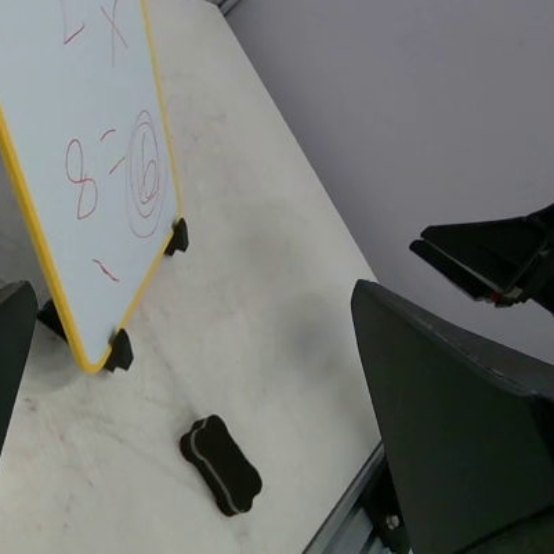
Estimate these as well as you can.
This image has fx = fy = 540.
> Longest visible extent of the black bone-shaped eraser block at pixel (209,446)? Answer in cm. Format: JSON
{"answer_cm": 7.4}
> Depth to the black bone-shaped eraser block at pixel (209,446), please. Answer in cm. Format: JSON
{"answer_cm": 41.0}
